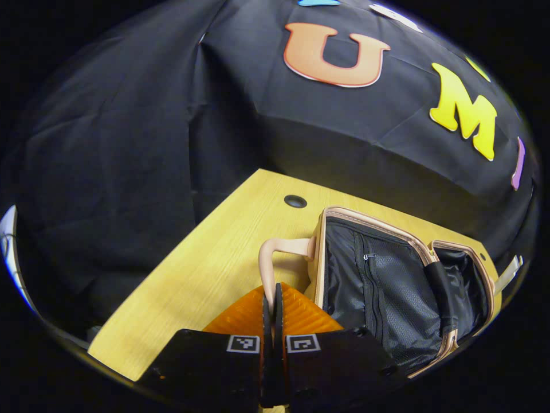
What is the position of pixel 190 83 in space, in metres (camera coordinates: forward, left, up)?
(0.309, 0.207, 0.343)

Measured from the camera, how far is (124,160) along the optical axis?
280mm

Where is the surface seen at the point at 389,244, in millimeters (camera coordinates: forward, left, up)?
(240, -182, -67)

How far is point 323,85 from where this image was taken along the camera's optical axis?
33.9 cm

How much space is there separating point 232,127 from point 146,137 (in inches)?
9.04

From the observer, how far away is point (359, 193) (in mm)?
477

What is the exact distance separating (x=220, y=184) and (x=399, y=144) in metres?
0.527

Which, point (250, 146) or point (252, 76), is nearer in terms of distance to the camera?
point (252, 76)

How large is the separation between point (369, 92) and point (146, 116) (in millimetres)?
522

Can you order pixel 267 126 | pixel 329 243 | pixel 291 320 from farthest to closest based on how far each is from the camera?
pixel 267 126
pixel 329 243
pixel 291 320

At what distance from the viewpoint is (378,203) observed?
0.475 m

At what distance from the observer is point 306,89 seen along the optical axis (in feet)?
1.172

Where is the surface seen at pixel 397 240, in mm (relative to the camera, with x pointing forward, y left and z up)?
(248, -204, -64)

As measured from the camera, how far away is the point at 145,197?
368mm

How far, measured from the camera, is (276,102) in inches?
15.51

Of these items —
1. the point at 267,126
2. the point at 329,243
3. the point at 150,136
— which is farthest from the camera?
the point at 267,126

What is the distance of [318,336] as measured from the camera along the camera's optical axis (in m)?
0.060

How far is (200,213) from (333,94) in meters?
0.546

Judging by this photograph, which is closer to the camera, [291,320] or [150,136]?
[291,320]

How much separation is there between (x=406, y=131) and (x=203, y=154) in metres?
0.556

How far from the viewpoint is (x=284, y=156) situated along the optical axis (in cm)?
47.9

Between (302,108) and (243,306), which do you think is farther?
(302,108)

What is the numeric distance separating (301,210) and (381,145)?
0.292 meters
